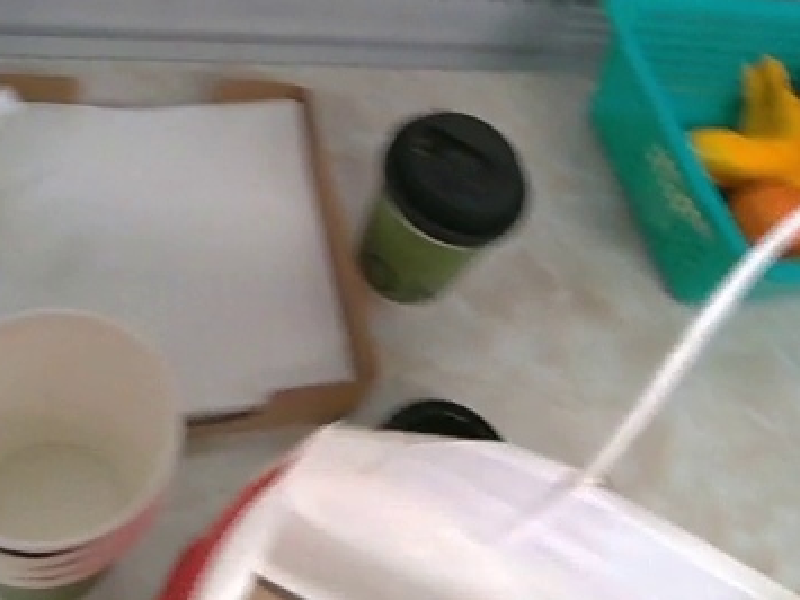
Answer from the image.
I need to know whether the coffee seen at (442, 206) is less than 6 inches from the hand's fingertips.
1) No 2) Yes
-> 1
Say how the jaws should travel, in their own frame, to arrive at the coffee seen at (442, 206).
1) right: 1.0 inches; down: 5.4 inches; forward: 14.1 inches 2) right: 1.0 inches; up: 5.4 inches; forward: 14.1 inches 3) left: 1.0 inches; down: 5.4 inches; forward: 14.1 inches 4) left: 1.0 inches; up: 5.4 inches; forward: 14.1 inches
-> 1
